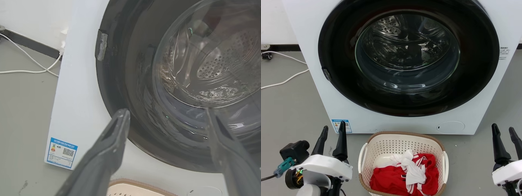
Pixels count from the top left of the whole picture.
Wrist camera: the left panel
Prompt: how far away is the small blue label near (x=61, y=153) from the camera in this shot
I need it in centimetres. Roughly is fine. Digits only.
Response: 57

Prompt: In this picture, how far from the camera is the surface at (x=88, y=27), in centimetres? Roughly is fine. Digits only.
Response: 36

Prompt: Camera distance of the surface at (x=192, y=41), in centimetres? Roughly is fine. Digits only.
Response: 37

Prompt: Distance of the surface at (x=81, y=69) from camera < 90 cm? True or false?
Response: True.

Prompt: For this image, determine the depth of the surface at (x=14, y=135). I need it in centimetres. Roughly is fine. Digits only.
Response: 69

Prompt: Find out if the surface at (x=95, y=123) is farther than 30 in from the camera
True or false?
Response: False.

